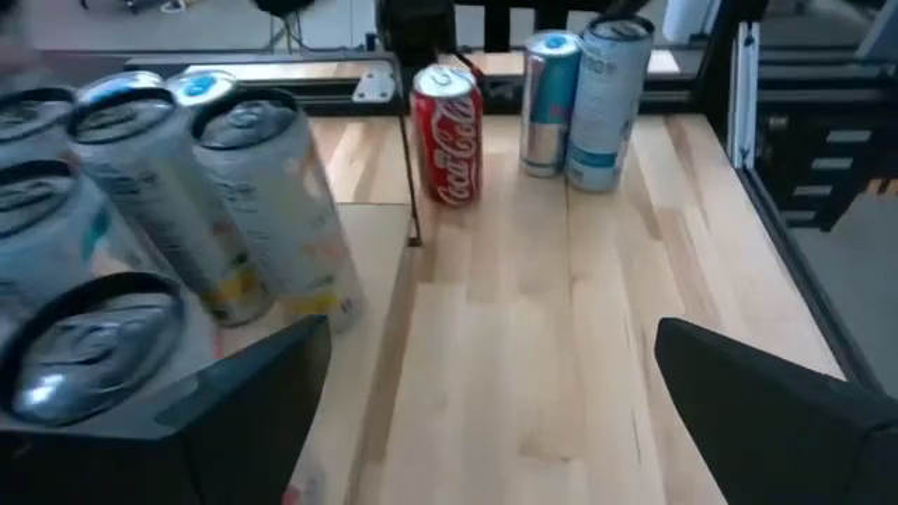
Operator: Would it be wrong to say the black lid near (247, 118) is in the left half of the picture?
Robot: no
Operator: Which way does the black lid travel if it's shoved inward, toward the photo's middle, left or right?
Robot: right
